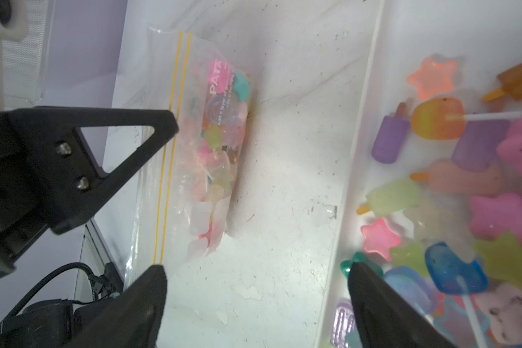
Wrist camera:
Question: What distance is the white tray at pixel (482,8) from the robot's fingertips (centimeters)?
Answer: around 16.8 centimeters

Question: Horizontal and vertical move so the jaws point at the ziploc bag at pixel (217,98) (centimeters)?
Answer: left 3.1 centimeters, up 3.9 centimeters

Question: How far does the hand need to go straight ahead to be even with the ziploc bag at pixel (217,98) (centimeters)?
Answer: around 11.7 centimeters

